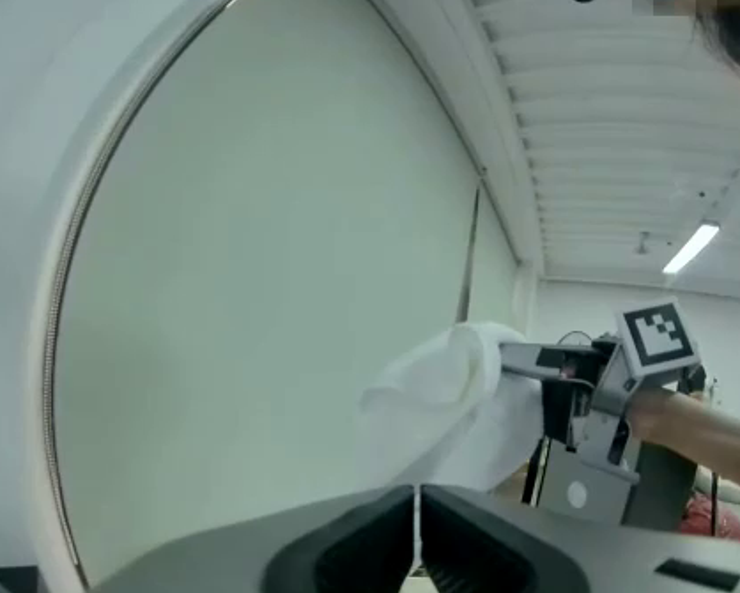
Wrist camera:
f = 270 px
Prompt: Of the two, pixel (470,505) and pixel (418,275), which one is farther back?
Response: pixel (418,275)

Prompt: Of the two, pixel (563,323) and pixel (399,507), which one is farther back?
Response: pixel (563,323)

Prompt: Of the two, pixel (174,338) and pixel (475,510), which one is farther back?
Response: pixel (174,338)

